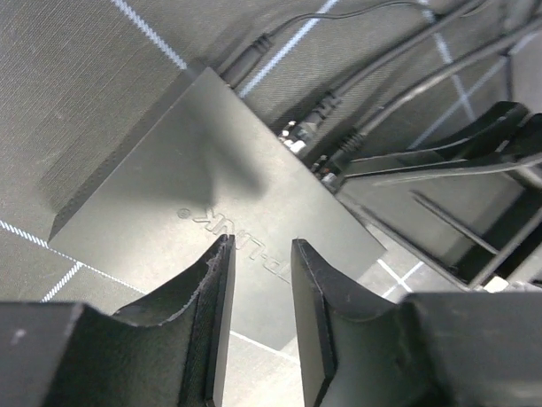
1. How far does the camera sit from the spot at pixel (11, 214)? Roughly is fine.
about 15 centimetres
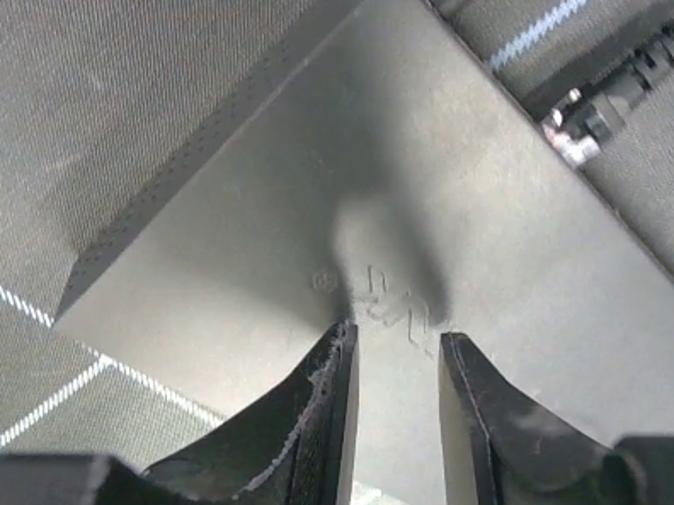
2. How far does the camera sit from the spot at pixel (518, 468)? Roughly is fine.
about 7 centimetres
